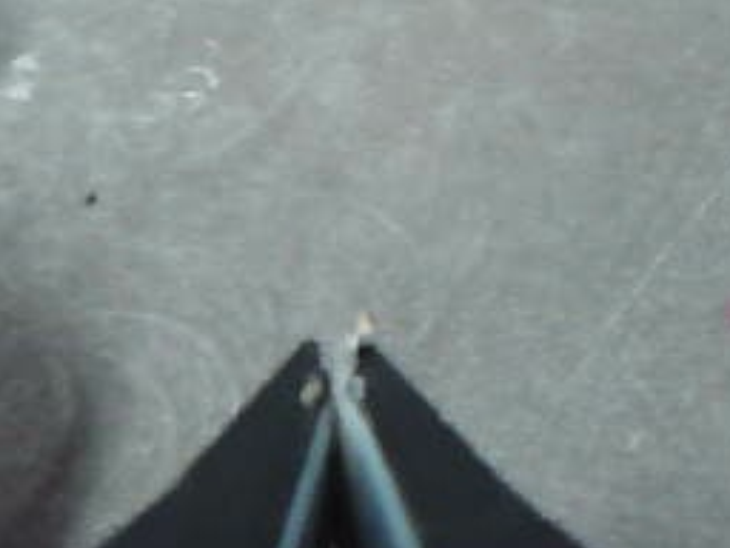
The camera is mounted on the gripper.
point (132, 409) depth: 0.278 m.
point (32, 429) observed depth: 0.275 m.
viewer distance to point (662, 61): 0.366 m.
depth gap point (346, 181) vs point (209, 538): 0.239 m.
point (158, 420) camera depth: 0.275 m.
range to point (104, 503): 0.261 m.
